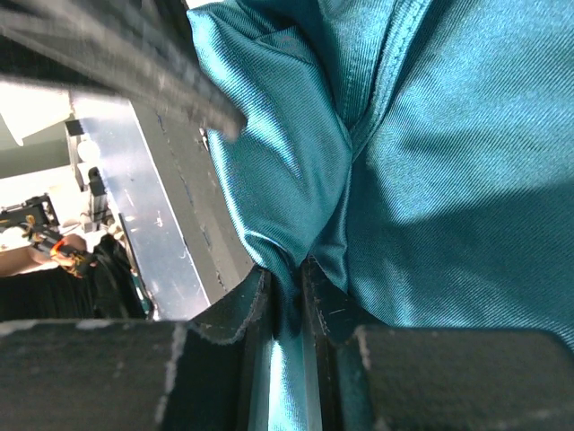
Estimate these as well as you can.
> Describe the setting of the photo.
indoor workspace with cluttered equipment
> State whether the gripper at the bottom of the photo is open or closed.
The gripper is closed, pinching the fabric between its jaws.
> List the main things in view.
teal fabric, dark gripper jaws, blurry background equipment
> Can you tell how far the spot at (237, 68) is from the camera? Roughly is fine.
Around 11 centimeters.
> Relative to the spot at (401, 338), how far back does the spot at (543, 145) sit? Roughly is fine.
Around 5 centimeters.
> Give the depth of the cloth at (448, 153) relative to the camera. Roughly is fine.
Around 10 centimeters.
